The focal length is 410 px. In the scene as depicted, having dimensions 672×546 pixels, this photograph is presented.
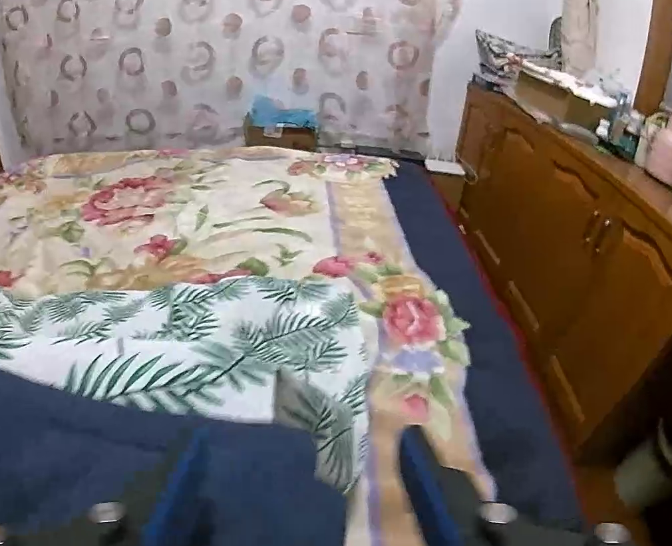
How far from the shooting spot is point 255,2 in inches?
62.47

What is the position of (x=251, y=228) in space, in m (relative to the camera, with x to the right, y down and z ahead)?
(-0.208, -0.113, 1.008)

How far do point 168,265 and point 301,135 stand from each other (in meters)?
1.106

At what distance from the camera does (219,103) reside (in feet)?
6.077

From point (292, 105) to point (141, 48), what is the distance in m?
0.803

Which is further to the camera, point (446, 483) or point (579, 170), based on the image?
point (579, 170)

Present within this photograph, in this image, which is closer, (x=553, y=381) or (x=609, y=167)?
(x=609, y=167)

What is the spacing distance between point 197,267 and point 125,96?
143.6 cm

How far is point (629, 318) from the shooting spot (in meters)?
0.907

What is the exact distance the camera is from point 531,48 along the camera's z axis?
69.69 inches

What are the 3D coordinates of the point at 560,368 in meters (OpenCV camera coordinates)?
(0.744, 0.287, 1.186)

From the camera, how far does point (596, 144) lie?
4.214ft

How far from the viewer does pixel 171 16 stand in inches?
60.91

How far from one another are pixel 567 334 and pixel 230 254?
1042 mm

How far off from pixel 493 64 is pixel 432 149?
0.621 m

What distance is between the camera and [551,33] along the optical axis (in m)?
1.571

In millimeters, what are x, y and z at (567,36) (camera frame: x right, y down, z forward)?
(1049, -1097, 1416)

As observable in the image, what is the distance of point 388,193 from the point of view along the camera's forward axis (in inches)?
48.67

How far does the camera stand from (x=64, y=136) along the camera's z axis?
1.779 m

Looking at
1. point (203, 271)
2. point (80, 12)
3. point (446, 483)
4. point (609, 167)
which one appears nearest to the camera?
point (446, 483)

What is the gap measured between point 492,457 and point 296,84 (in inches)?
72.47

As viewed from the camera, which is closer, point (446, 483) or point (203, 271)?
point (446, 483)

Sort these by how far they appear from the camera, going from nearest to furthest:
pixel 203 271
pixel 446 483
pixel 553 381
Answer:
pixel 446 483 < pixel 203 271 < pixel 553 381
